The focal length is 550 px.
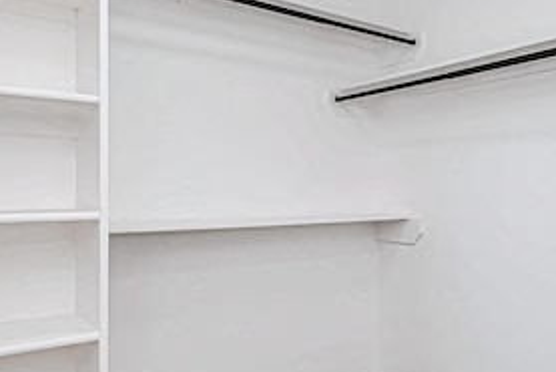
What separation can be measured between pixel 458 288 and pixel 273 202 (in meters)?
1.02

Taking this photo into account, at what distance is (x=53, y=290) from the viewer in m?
1.87

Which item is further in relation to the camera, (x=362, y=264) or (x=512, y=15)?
(x=362, y=264)

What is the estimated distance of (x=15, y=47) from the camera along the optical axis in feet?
5.98

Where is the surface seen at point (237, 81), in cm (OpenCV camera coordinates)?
(-17, -50, 267)

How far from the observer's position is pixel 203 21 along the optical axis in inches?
101

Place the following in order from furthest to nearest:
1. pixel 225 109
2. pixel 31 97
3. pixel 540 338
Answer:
1. pixel 225 109
2. pixel 540 338
3. pixel 31 97

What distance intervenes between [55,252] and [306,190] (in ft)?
4.33

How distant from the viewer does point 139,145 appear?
8.03ft

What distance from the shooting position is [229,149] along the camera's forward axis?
8.73 ft

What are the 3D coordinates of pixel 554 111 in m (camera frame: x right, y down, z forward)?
(1.17, -0.31, 2.14)

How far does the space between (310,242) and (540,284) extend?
1.19 m

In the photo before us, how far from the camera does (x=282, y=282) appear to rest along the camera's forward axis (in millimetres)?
2817

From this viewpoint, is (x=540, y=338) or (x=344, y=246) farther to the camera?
(x=344, y=246)

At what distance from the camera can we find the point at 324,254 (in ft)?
9.67

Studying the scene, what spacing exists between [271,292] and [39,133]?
136 centimetres

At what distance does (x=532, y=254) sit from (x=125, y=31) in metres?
1.97

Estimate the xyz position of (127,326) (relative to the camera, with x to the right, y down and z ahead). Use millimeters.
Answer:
(-607, 592, 2430)

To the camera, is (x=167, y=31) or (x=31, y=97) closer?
(x=31, y=97)

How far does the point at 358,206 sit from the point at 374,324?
2.30 feet

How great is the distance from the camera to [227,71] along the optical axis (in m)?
2.64

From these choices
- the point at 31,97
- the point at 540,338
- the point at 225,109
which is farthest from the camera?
the point at 225,109

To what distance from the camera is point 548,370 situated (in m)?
2.16
